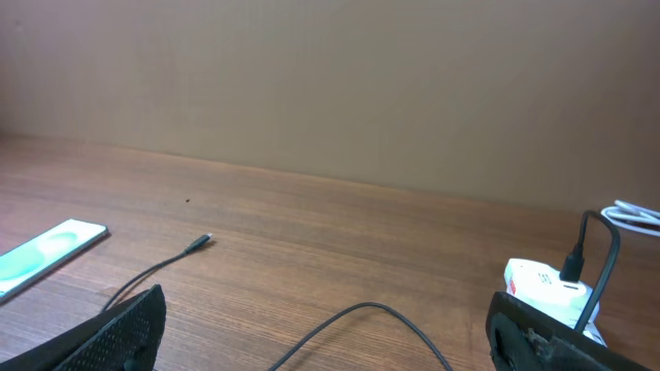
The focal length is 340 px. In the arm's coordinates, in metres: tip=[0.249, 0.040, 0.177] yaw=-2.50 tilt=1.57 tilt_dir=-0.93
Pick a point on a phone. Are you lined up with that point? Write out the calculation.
Phone: pixel (35, 258)
Going straight down, the gripper lands: below the picture
Error right in the picture ≈ -0.329 m
Error up in the picture ≈ 0.240 m
Picture right, in the arm's axes = (cos(yaw), sin(yaw)) = (cos(-2.50), sin(-2.50)) = (-0.801, -0.598)
Picture up, in the arm's axes = (-sin(yaw), cos(yaw)) = (0.598, -0.801)
Move = error right · picture right + error up · picture up = -0.329 · (-0.801, -0.598) + 0.240 · (0.598, -0.801) = (0.407, 0.005) m
Goal = tip + move = (0.249, 0.040) + (0.407, 0.005) = (0.656, 0.045) m
Distance to move = √(0.407² + 0.005²) = 0.407 m
Lined up (within 0.02 m)? 0.407 ≥ 0.02, so no
